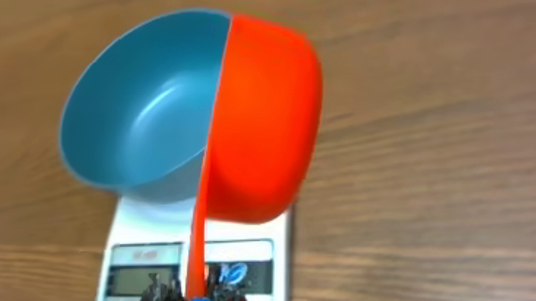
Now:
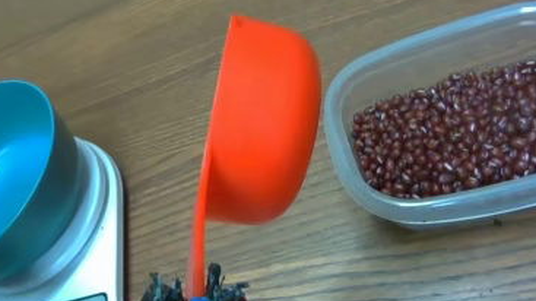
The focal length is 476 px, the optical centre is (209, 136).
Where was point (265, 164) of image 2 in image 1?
moved
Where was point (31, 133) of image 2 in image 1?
[207, 67]
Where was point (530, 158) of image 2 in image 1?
out of view
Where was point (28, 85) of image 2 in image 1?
[225, 15]
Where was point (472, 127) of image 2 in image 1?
out of view
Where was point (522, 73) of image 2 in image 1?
out of view
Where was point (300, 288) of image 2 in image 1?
[500, 279]
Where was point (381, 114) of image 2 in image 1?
out of view
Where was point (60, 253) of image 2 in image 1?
hidden
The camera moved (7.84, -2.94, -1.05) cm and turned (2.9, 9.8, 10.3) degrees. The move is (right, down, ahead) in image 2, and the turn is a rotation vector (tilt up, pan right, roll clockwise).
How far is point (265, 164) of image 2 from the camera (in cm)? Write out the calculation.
Match in image 1: it moved, so can't triangulate
Estimated depth: about 11.9 cm
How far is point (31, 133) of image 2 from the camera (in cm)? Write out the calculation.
Match in image 1: (207, 67)
Lens distortion: small
Corrected for the turn = (207, 67) rotated by (-2.9, -9.8, -10.3) degrees = (115, 99)
Parallax in x = 115 - 31 = 84 px
Pixels from centre = 115 - 209 = -94 px
Depth = (focal length * move right - pixels from centre * move ahead) / parallax = (476 * 7.84 - (-94) * (-1.05)) / 84 = (3731.84 - 98.7) / 84 = 3633.14 / 84 = 43.3 cm
